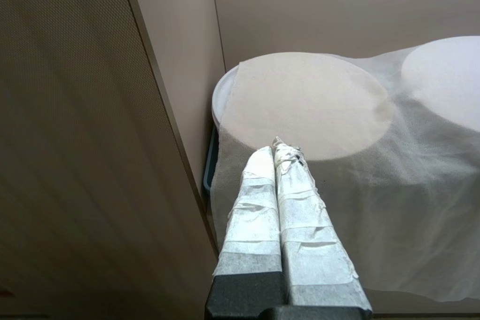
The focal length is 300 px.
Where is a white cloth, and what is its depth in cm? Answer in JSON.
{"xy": [393, 198], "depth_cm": 35.4}
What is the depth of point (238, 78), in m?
0.433
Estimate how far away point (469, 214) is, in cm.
36.6
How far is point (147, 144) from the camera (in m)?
0.286
